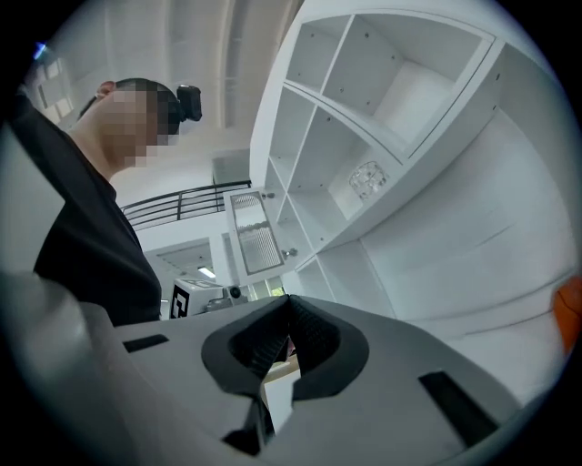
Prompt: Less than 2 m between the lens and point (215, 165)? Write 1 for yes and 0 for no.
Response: 0

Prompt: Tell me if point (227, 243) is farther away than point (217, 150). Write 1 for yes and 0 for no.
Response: 0

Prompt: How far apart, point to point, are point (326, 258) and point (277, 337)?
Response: 0.458 m

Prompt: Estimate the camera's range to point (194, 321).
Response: 0.060 m

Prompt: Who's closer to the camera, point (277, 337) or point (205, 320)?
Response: point (205, 320)

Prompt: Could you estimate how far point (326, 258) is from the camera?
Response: 0.522 m

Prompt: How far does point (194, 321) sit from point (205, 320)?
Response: 0.007 m

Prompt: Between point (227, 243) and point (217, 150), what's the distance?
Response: 2.916 m

